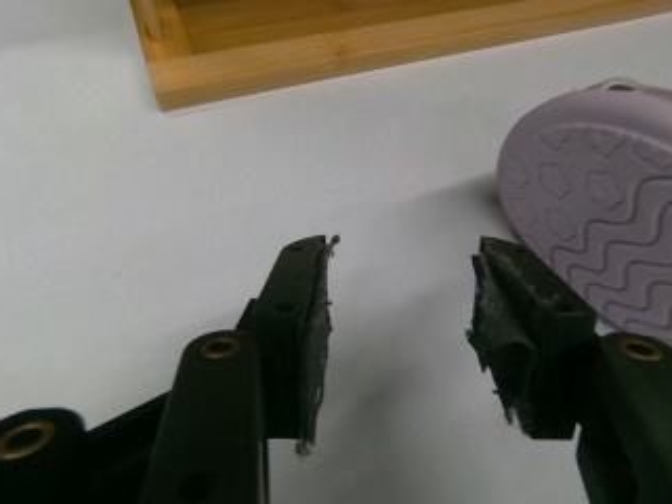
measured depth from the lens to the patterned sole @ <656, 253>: 10.7 centimeters.
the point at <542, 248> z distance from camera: 14.5 centimeters.
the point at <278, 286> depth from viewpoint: 8.3 centimeters.
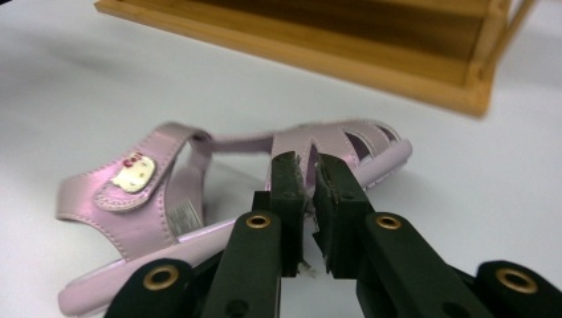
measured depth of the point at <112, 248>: 17.2 centimeters.
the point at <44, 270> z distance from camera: 16.6 centimeters.
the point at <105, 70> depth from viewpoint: 29.1 centimeters.
